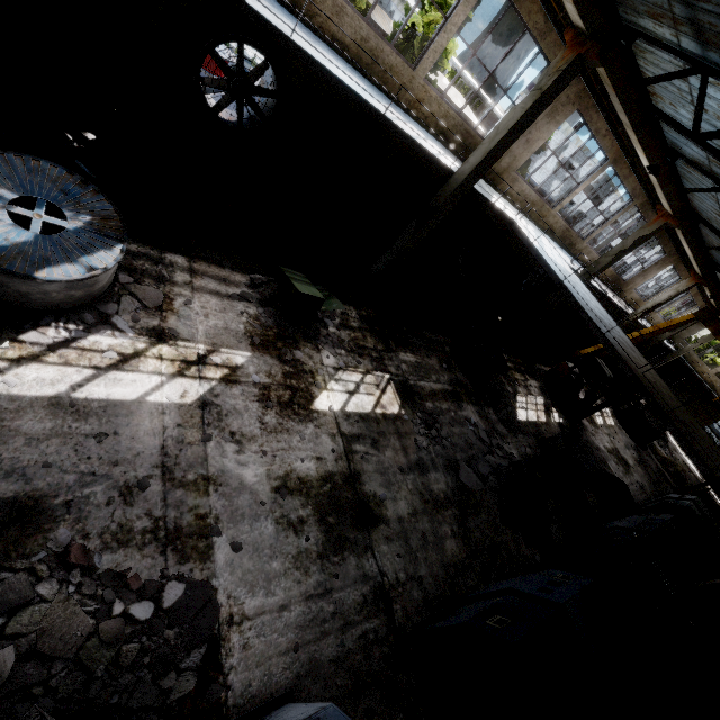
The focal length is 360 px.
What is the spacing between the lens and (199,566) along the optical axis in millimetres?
4668

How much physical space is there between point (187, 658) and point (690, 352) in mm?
47064

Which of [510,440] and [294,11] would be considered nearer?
[294,11]

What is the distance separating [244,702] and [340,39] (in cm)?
1317

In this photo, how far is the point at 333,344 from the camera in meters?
9.05

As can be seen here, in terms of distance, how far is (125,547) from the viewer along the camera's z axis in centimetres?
432

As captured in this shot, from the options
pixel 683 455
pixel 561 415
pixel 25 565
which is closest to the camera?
pixel 25 565

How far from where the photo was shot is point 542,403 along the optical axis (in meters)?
15.9

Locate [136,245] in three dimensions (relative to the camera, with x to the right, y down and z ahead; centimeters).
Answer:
(-435, -223, 702)

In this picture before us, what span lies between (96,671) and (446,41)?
14.2 metres

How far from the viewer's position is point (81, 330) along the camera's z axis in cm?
545

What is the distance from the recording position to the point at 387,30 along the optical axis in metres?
27.3

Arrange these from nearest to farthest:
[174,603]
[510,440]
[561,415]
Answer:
1. [174,603]
2. [510,440]
3. [561,415]

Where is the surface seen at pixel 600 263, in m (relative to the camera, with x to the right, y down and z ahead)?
(10.83, -4.34, 16.23)

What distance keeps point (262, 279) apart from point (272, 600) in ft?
20.9

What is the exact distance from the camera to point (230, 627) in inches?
177

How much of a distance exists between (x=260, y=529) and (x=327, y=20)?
11.4 metres

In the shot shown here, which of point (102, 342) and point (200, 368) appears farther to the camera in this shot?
point (200, 368)

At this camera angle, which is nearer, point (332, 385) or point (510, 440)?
point (332, 385)

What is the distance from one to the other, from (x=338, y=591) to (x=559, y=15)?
15157 mm

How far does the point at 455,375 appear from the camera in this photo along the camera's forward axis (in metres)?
12.2

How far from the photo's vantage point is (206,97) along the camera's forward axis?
9680 millimetres

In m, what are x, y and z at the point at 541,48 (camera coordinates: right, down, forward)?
(5.45, -9.34, 10.80)
